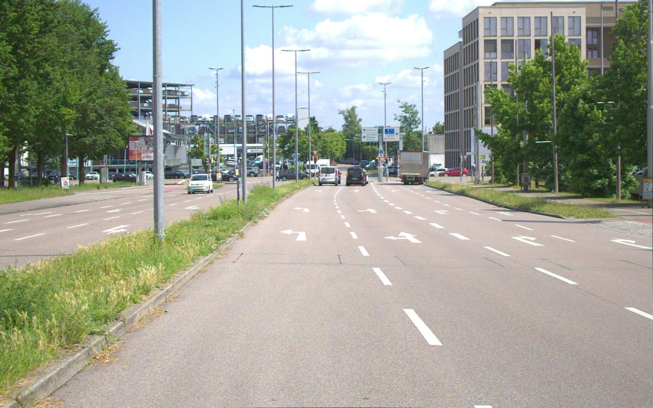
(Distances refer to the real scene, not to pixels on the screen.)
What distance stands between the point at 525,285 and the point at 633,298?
187 centimetres

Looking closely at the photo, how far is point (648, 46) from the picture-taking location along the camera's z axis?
51.9m

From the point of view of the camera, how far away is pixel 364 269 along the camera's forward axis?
63.6 feet

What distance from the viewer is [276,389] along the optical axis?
8167 mm

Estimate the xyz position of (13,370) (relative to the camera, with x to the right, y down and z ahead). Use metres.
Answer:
(-2.01, 1.10, 7.55)

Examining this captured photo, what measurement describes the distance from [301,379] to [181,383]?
0.89m

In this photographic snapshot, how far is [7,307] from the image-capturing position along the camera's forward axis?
958 cm

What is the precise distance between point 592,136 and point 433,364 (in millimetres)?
56984

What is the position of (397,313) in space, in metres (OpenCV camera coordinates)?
(0.82, 1.27, 13.08)

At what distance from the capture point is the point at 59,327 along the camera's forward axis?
9.37 metres

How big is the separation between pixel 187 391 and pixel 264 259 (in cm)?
1304

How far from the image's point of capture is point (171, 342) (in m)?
10.4

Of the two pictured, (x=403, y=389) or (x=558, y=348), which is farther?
(x=558, y=348)

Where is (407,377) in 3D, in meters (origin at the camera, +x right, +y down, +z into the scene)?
(0.63, 1.34, 8.85)

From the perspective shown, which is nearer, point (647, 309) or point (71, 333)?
point (71, 333)

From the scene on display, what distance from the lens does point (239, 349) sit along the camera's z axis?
33.0 ft

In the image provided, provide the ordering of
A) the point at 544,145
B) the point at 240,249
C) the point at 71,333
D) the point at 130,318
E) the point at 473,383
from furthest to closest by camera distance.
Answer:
the point at 544,145 → the point at 240,249 → the point at 130,318 → the point at 71,333 → the point at 473,383

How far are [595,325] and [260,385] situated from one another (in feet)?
17.4

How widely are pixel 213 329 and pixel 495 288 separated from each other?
6.02 m

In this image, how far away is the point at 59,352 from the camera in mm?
8664

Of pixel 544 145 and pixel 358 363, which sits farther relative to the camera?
pixel 544 145

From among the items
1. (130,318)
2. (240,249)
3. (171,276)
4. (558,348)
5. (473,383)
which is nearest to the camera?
(473,383)

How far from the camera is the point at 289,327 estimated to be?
1173cm
